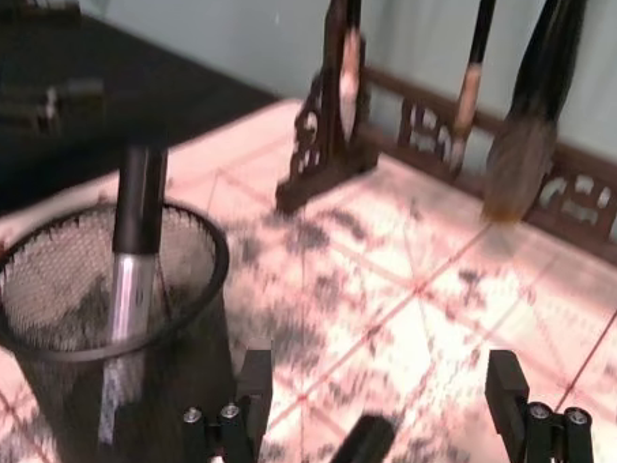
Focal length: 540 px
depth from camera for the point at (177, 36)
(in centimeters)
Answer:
Its depth is about 64.7 centimeters.
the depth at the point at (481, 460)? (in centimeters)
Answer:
28.4 centimeters, roughly.
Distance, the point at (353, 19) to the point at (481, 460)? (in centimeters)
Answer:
Approximately 26.9 centimeters.
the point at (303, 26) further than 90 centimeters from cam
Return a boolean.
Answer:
false
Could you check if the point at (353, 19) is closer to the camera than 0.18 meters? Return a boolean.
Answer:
false
